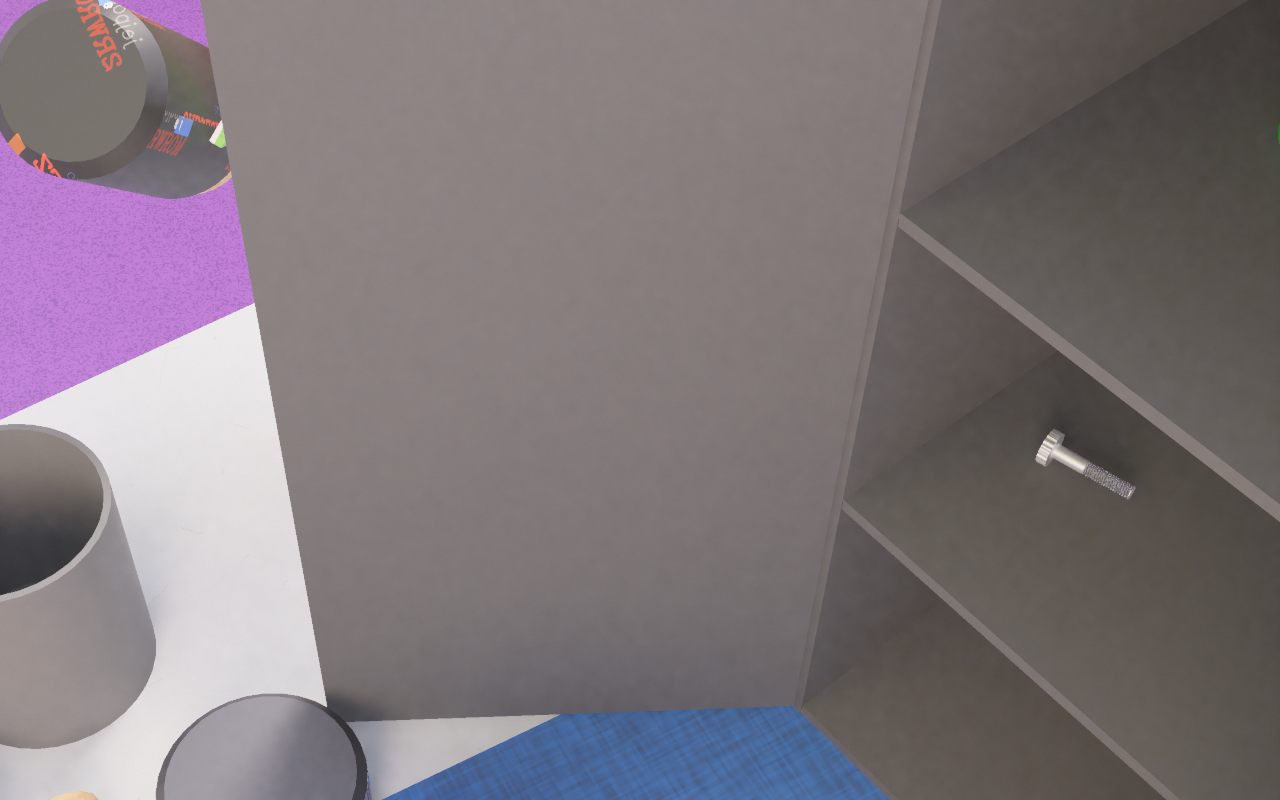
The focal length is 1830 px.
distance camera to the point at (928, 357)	26.1 inches
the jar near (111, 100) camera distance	26.5 inches
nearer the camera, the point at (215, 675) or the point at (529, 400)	The point at (529, 400)
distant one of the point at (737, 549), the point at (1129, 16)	The point at (737, 549)
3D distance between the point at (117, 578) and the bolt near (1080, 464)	15.3 inches
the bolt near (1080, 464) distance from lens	27.4 inches
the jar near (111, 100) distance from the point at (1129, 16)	14.2 inches
